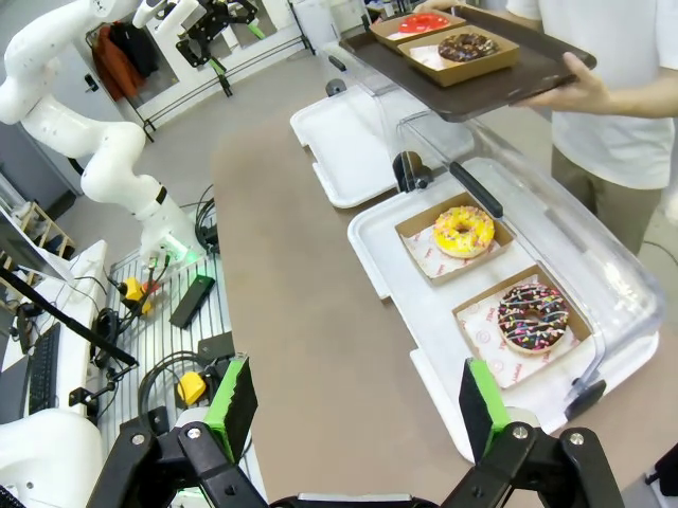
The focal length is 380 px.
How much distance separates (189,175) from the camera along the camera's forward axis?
271.9 centimetres

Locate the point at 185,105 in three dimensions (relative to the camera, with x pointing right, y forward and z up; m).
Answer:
(-1.680, 3.718, 1.711)

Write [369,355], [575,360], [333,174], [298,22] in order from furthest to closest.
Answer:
[298,22]
[333,174]
[369,355]
[575,360]

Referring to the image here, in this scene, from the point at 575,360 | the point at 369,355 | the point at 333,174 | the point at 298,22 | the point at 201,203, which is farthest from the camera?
the point at 298,22

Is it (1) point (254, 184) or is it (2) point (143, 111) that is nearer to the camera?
(1) point (254, 184)

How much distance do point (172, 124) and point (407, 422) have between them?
403.9 centimetres

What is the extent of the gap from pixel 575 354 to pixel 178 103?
14.048 ft

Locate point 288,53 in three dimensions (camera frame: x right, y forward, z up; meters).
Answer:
(-0.554, 3.711, 2.261)

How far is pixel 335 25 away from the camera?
10.838 feet

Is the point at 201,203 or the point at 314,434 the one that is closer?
the point at 314,434

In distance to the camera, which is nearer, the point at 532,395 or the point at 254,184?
the point at 532,395

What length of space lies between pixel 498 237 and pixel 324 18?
11.739ft

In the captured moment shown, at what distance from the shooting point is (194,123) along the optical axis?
3.38m

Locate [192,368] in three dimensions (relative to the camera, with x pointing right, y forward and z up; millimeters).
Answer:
(-328, 787, -238)

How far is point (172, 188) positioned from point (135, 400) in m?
2.22

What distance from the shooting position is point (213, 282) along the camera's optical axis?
947mm

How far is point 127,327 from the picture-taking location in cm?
92.0

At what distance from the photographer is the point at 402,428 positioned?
17.65 inches

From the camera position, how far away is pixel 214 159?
1.05m

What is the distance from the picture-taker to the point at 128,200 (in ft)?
2.79

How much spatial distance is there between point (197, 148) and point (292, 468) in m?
3.02

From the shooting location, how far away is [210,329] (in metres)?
0.85

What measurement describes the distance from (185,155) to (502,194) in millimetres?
3055
